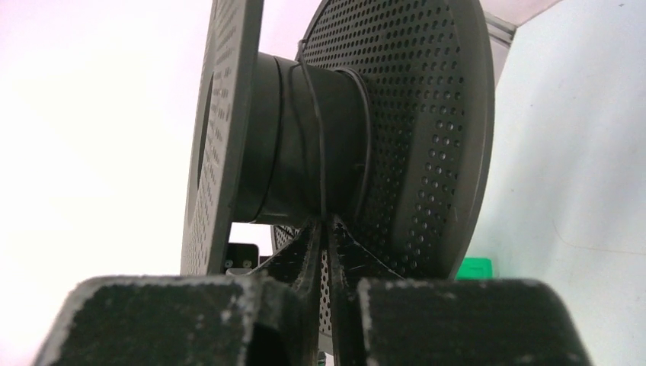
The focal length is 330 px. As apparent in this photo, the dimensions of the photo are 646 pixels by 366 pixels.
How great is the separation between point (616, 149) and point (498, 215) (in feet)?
0.569

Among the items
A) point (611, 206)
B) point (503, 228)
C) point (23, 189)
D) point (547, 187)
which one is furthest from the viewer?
point (23, 189)

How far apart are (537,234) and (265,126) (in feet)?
1.331

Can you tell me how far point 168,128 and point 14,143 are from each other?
245mm

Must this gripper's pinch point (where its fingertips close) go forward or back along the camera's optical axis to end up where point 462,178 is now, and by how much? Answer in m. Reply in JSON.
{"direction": "back", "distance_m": 0.043}

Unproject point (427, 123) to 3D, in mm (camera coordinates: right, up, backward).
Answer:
(38, 23, -122)

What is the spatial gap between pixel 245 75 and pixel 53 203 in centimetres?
65.0

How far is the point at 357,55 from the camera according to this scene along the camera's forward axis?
169 millimetres

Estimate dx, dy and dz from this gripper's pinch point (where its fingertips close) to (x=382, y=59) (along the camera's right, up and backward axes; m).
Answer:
(0.027, 0.074, -0.001)

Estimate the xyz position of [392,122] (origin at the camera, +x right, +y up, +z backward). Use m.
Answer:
(0.029, 0.027, -0.141)

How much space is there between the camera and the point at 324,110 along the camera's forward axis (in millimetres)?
158

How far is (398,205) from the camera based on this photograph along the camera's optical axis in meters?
0.134

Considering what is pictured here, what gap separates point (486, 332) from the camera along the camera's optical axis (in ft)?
0.103

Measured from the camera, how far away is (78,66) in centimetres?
56.3

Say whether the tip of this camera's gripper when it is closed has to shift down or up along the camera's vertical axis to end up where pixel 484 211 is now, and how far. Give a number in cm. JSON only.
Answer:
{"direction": "down", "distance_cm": 2.7}

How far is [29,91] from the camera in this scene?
1.807 ft

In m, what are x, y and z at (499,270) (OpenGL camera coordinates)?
(0.241, -0.119, -0.451)

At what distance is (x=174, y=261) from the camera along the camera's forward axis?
600 millimetres

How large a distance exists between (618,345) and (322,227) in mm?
319

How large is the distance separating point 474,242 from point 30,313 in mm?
758

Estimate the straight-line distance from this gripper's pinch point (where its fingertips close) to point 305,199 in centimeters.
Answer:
1.9

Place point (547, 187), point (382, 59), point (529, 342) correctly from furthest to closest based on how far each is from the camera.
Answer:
point (547, 187), point (382, 59), point (529, 342)

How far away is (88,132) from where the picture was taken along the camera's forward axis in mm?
568

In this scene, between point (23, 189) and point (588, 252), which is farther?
point (23, 189)

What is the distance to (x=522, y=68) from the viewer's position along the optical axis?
577mm

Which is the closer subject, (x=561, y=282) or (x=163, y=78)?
(x=561, y=282)

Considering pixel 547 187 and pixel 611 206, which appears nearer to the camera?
pixel 611 206
